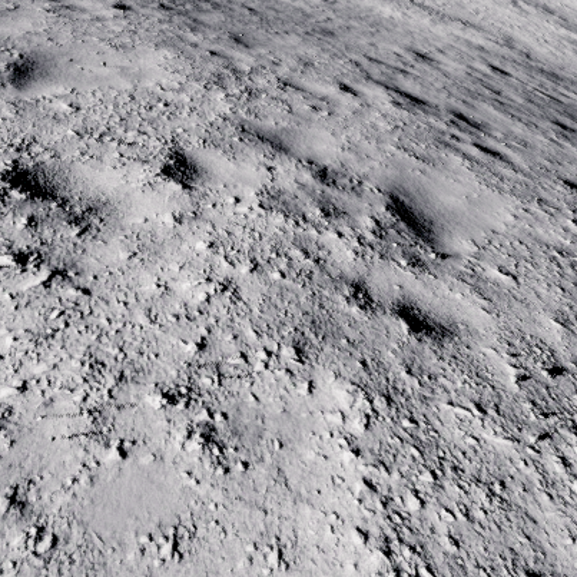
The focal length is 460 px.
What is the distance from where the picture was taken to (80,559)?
5.38ft

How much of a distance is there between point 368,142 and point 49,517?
4.57 m

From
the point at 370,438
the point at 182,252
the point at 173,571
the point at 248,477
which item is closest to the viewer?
the point at 173,571

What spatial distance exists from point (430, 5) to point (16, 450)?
2554 cm

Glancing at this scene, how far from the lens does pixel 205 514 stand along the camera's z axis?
178 cm

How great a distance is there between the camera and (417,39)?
46.3ft

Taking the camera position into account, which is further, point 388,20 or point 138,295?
point 388,20

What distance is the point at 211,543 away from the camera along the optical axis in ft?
5.60

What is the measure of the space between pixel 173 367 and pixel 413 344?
4.35ft

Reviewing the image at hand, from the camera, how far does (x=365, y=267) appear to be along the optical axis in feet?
10.4

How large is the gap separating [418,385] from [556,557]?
0.94 m

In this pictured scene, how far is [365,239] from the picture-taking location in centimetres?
347

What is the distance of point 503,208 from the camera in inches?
172

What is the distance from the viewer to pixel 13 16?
6.30 meters

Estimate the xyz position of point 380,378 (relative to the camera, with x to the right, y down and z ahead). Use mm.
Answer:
(498, 479, 2397)

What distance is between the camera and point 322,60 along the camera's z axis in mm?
8231

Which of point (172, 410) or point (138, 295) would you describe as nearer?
point (172, 410)

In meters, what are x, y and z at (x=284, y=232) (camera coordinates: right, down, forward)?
(-0.01, -0.41, 3.36)

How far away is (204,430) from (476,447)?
128cm

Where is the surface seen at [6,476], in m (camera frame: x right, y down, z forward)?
(-1.02, 0.69, 1.83)

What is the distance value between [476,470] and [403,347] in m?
0.78

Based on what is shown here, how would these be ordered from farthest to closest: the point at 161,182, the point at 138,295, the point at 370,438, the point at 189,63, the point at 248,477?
the point at 189,63
the point at 161,182
the point at 138,295
the point at 370,438
the point at 248,477

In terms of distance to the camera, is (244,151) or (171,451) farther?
(244,151)
